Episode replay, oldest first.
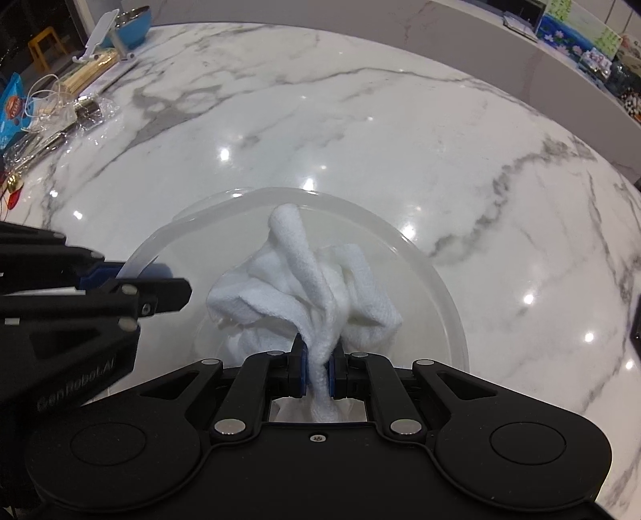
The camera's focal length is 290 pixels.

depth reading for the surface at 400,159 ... 24.4 cm.
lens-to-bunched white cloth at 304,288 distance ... 11.6 cm.
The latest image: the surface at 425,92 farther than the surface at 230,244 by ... 9.7 cm.
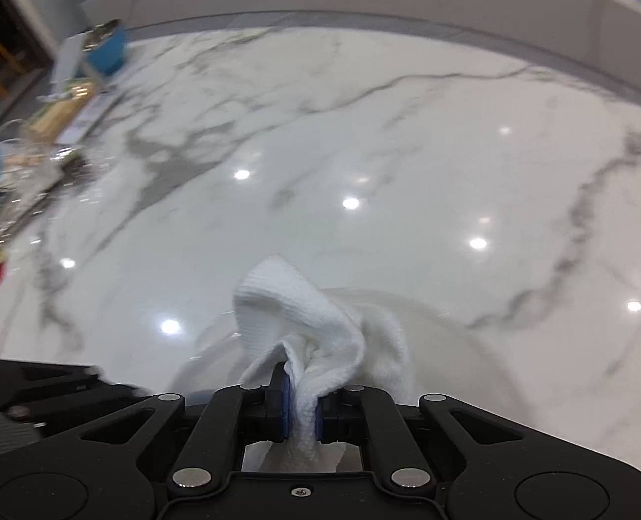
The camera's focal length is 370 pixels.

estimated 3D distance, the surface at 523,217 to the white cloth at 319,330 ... 20.6 cm.
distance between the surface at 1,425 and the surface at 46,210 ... 36.3 cm.
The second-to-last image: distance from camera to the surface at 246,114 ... 26.8 cm.
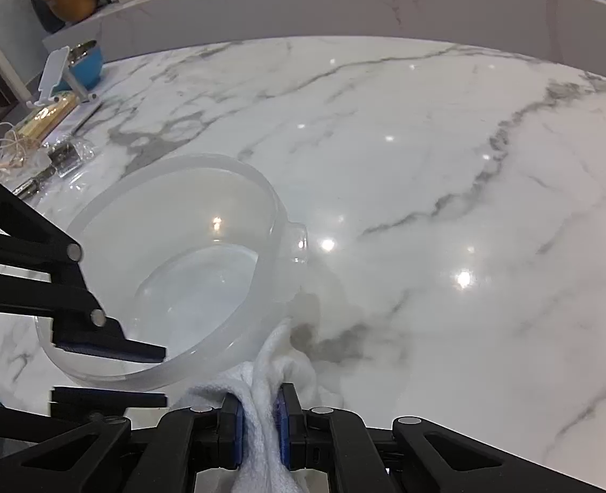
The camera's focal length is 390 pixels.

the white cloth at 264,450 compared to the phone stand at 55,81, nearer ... The white cloth.
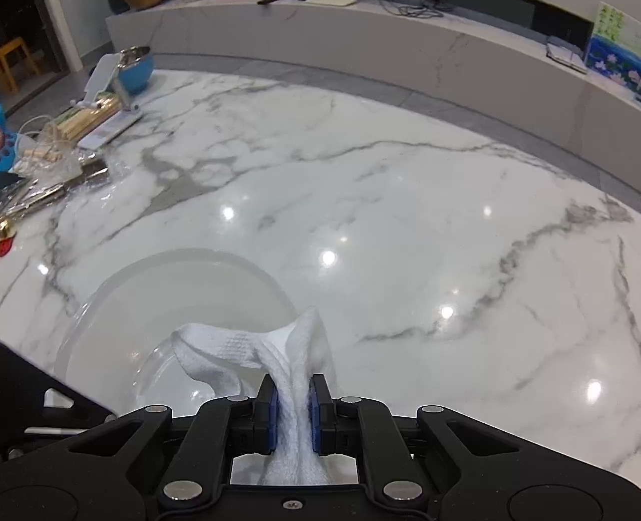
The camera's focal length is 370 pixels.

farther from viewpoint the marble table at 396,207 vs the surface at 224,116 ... The surface at 224,116.
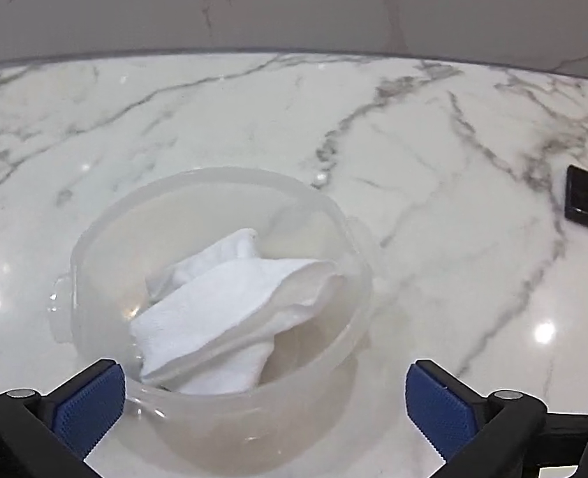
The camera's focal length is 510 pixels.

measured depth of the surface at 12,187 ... 44.0 cm.
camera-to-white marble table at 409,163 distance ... 46.2 cm.
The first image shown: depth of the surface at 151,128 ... 26.7 cm.
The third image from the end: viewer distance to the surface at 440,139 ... 34.1 cm.
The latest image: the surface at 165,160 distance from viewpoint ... 46.4 cm.
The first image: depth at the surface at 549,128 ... 28.6 cm.
